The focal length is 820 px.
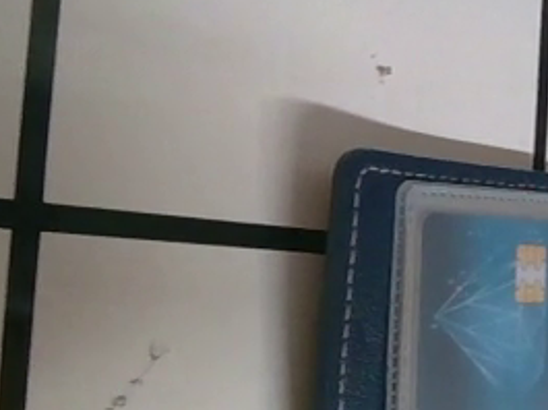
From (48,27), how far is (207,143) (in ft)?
0.092

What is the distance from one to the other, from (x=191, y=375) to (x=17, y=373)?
0.025 m

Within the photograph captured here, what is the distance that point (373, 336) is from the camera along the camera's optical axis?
0.131m

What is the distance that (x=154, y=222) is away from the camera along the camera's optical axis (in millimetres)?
125

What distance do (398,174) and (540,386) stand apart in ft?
0.168

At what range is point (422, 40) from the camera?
0.497 ft

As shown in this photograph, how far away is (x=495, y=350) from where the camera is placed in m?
0.143

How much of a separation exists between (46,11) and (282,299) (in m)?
0.056

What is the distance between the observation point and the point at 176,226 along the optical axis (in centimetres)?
12.7

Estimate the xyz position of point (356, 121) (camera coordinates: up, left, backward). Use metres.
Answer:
(0.015, -0.015, -0.143)

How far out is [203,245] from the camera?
129 mm

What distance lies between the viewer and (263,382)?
133 mm

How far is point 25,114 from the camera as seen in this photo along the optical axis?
0.383ft

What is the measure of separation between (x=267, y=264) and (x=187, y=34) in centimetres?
3.8

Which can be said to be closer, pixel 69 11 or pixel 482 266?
pixel 69 11

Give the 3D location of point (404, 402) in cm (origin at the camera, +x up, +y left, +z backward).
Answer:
(-3.3, -2.2, -13.4)

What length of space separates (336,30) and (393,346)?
55 mm

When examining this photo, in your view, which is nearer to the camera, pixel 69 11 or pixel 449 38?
pixel 69 11

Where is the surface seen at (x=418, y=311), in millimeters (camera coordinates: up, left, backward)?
(-18, -24, -135)

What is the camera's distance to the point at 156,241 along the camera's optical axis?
125mm
